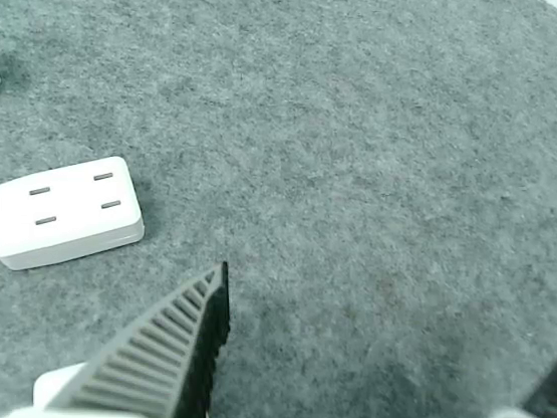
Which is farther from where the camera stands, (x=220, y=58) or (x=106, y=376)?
(x=220, y=58)

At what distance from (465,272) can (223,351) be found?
0.123 metres

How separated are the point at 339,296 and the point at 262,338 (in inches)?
1.54

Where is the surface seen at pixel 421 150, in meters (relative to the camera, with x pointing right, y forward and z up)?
(0.079, 0.250, 0.032)

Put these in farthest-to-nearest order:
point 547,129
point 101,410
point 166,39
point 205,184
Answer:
point 547,129, point 166,39, point 205,184, point 101,410

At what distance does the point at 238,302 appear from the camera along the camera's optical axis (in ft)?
0.598

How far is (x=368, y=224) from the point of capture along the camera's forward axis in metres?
0.217

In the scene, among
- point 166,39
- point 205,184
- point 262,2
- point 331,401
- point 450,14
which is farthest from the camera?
point 450,14

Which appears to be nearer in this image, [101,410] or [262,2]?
[101,410]

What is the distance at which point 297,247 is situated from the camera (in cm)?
20.1

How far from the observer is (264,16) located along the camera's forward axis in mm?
264

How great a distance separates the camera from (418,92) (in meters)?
0.271

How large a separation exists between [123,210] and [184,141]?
0.056 metres

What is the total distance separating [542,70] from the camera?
1.056ft

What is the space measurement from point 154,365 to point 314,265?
0.120 m

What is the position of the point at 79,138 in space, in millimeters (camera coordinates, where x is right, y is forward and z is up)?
(-86, 196, 31)

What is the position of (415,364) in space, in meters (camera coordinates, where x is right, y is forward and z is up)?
(0.057, 0.191, -0.065)

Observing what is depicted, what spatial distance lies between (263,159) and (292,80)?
0.056 meters

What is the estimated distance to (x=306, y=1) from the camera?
11.08 inches

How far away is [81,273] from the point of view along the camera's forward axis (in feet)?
0.560

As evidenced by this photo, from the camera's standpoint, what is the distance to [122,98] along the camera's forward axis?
0.691ft

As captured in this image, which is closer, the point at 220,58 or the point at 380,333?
the point at 380,333
